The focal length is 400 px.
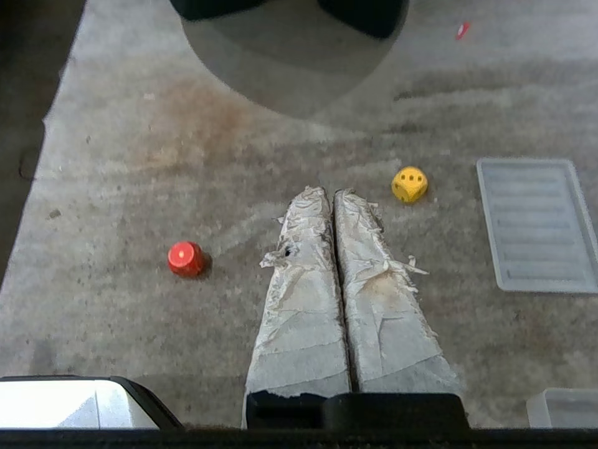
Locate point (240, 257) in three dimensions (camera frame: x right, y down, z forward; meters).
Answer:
(-0.110, 0.064, 0.760)

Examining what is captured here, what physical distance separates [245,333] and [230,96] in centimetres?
55.1

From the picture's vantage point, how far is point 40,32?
43.28 inches

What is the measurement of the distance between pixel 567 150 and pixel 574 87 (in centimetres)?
18.3

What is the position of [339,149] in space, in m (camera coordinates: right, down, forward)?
(0.084, -0.156, 0.857)

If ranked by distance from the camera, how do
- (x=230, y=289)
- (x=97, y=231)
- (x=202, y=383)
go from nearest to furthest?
1. (x=202, y=383)
2. (x=230, y=289)
3. (x=97, y=231)

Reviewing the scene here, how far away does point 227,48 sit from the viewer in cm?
102.0

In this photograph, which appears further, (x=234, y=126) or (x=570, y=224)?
(x=234, y=126)

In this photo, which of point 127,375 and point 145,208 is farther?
point 145,208

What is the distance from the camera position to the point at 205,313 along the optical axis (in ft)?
2.350

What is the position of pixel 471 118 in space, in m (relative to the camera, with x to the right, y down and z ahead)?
(0.371, -0.227, 0.874)

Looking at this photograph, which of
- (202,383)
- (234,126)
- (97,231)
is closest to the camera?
(202,383)

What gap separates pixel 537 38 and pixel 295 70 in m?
0.589

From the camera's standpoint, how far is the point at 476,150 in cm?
83.6

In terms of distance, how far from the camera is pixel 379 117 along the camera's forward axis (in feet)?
2.916

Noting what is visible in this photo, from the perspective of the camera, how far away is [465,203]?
30.74 inches

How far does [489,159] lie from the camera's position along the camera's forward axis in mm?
819

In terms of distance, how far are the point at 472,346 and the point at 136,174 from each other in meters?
0.732

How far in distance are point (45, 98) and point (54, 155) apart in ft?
0.616

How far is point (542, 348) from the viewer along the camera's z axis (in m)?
0.656

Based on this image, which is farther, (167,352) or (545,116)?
(545,116)

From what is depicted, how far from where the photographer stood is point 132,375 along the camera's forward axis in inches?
26.57

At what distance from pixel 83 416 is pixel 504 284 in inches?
25.89
